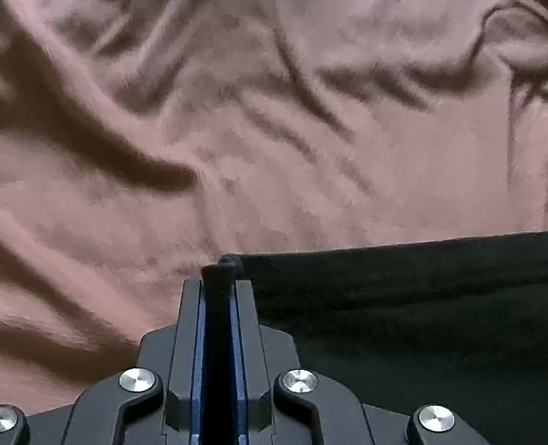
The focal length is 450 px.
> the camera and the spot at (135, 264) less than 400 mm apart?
Yes
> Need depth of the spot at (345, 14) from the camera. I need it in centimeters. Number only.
22.9
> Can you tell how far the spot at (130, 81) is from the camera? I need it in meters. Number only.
0.213
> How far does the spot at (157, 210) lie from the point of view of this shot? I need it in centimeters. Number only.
18.6
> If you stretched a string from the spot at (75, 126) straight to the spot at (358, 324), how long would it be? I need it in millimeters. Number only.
166
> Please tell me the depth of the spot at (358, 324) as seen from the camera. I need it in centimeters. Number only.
12.1
